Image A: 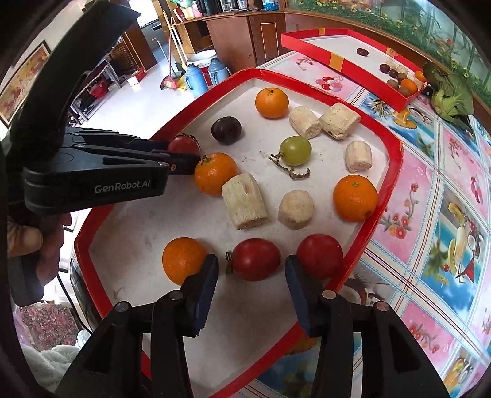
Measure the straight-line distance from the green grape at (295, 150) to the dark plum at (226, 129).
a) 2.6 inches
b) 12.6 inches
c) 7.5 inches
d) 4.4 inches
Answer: a
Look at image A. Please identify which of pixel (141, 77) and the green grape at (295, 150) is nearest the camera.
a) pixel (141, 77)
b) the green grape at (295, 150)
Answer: b
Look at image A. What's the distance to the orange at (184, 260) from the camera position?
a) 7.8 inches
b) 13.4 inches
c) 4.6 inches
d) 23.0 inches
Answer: c
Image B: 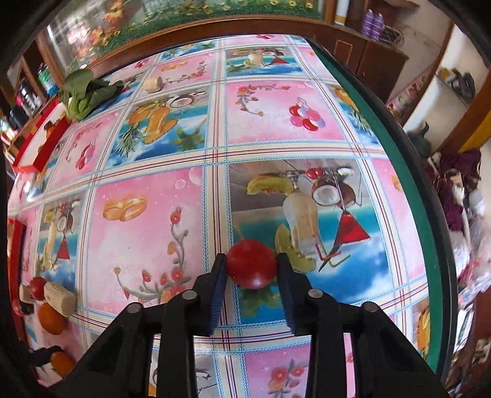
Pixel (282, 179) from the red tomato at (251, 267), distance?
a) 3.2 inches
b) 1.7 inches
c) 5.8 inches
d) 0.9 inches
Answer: a
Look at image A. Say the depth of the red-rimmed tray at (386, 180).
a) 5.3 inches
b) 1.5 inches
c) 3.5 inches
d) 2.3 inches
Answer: a
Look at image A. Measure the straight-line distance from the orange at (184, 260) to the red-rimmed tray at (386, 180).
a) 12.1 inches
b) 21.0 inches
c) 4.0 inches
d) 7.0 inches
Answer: d
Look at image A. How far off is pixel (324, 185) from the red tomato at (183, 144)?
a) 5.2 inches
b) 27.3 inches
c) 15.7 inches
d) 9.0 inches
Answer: a
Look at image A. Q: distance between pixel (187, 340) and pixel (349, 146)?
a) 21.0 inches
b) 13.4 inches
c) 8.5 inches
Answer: c
